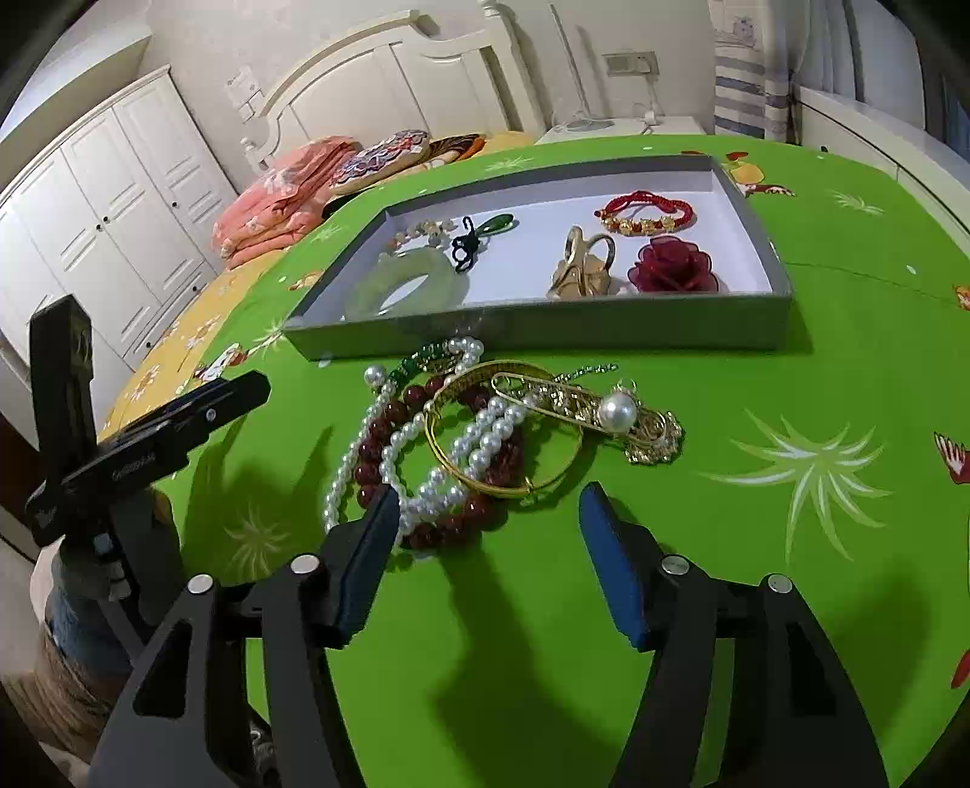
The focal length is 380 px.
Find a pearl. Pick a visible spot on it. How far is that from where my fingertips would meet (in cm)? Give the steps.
Where the fingertips would meet: at (490, 503), depth ≈ 12.9 cm
Pearl: at (618, 414), depth ≈ 11.9 cm
Forward = object depth - fingertip depth = 11.9 - 12.9 = -1.0 cm
Right of the fingertips ≈ 4.2 cm
Down from the fingertips ≈ -3.2 cm
Distance = √(forward² + right² + down²) = √((-1.0)² + 4.2² + (-3.2)²) = 5.4 cm
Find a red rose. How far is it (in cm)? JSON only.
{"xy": [672, 263], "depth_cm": 15.1}
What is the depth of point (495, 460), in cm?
13.7
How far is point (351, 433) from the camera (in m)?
0.187
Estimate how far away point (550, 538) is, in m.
0.122
